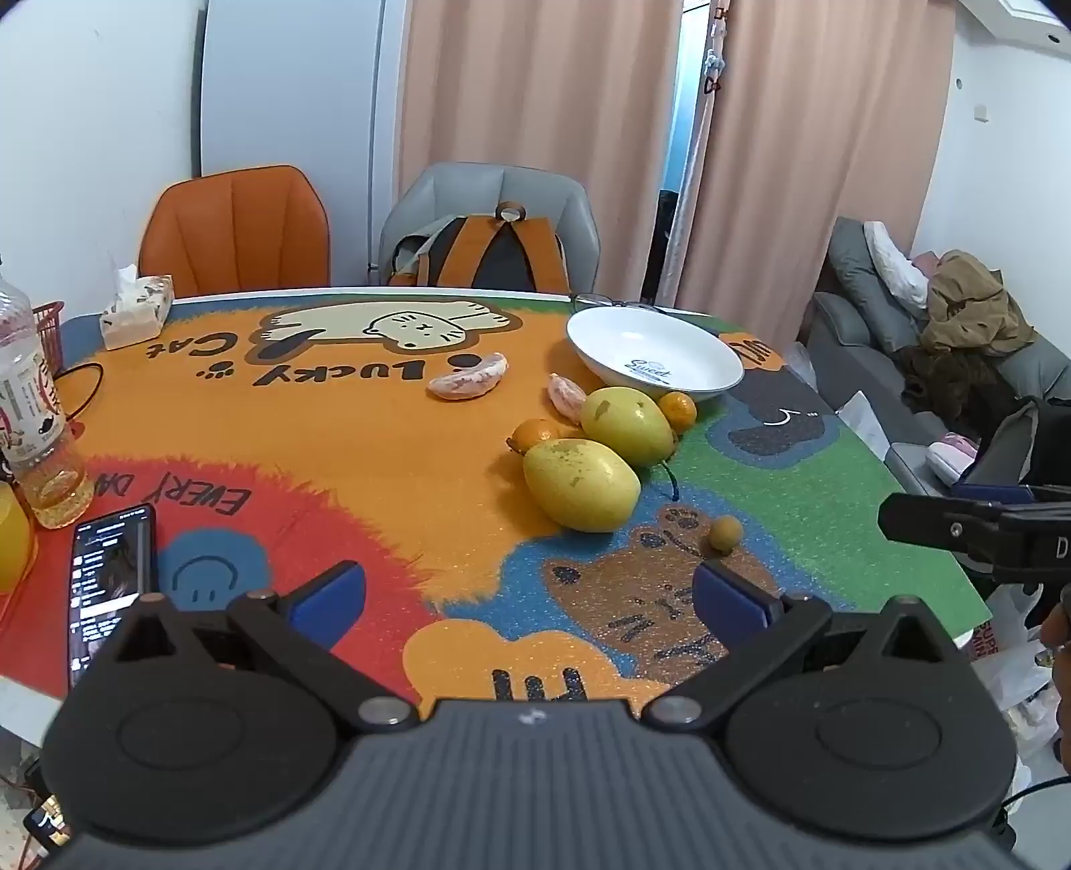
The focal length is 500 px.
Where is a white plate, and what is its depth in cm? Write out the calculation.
Position in the image: (641, 349)
Edge pixels: (566, 329), (741, 378)
Size in the image = √((741 − 566)² + (378 − 329)²) = 182 px
True size ≈ 20.1 cm
Depth = focal length × true size ÷ size in the image = 500 × 20.1 ÷ 182 = 55.2 cm
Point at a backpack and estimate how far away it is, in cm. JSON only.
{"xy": [481, 251], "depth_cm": 92.3}
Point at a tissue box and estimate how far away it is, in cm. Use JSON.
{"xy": [135, 318], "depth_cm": 47.8}
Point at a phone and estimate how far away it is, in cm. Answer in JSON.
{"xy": [113, 560], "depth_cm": 23.9}
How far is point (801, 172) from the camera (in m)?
1.600
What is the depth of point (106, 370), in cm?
44.1
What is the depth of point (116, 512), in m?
0.270
